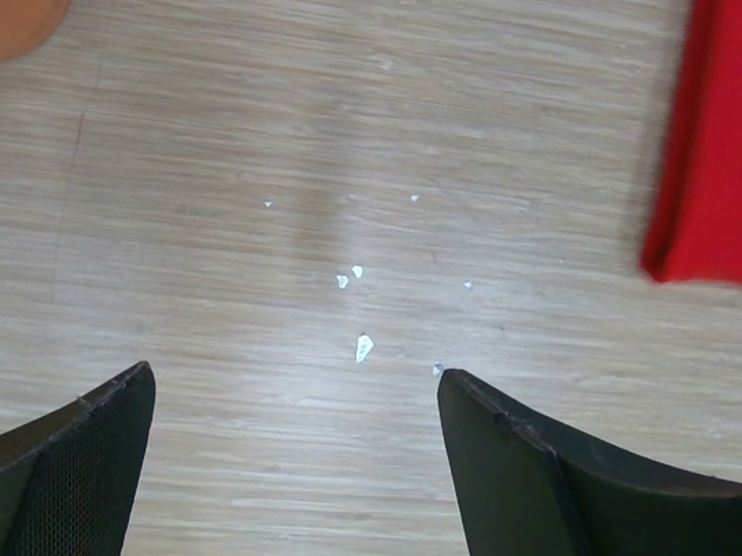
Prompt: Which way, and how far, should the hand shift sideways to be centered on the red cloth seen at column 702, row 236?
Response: 23.6 centimeters right

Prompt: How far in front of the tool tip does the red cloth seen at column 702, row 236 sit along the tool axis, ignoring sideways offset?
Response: approximately 15.6 centimeters

